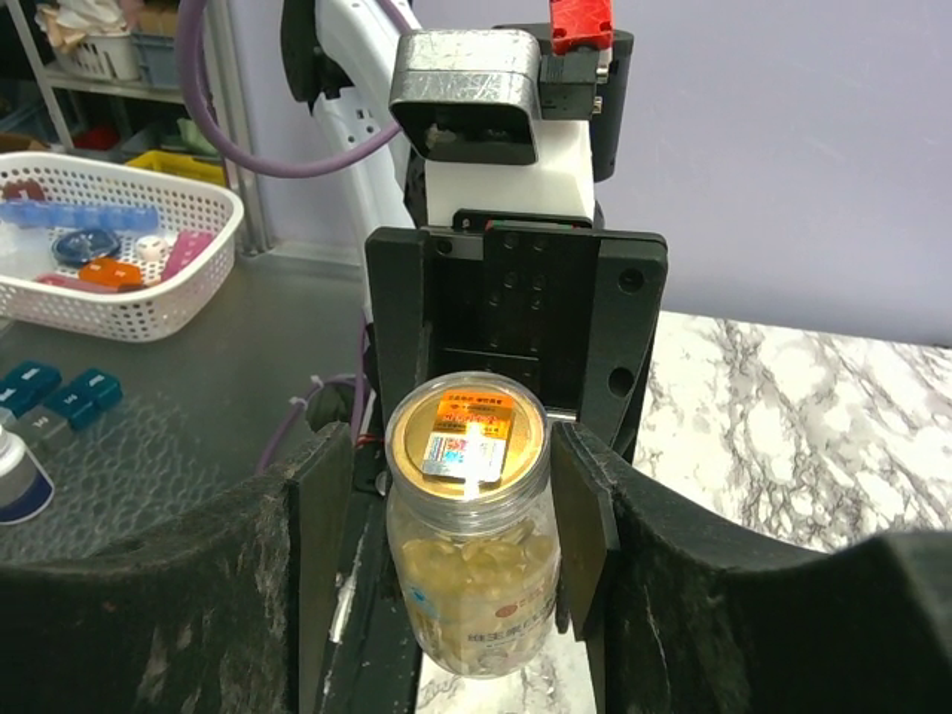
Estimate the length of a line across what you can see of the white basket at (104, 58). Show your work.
Real size ≈ 15.2 cm
Opposite edges: (95, 35), (98, 80)
Size in pixels = sqrt((98 - 95)^2 + (80 - 35)^2) = 45 px
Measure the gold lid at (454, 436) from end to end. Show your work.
Real size ≈ 3.7 cm
Opposite edges: (390, 436), (545, 436)
Size in pixels = 545 - 390 = 155 px
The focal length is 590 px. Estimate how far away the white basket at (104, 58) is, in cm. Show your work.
Distance from the camera = focal length * real size / size in pixels = 590 * 15.2 / 45 = 199.3 cm
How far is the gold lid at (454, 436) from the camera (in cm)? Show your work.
Distance from the camera = focal length * real size / size in pixels = 590 * 3.7 / 155 = 14.1 cm
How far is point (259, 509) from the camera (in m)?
0.089
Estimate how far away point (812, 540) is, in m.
0.558
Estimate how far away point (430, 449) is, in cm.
13.8
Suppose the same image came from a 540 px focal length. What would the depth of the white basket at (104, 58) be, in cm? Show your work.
Distance from the camera = focal length * real size / size in pixels = 540 * 15.2 / 45 = 182.4 cm
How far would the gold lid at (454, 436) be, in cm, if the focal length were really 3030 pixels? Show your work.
Distance from the camera = focal length * real size / size in pixels = 3030 * 3.7 / 155 = 72.3 cm
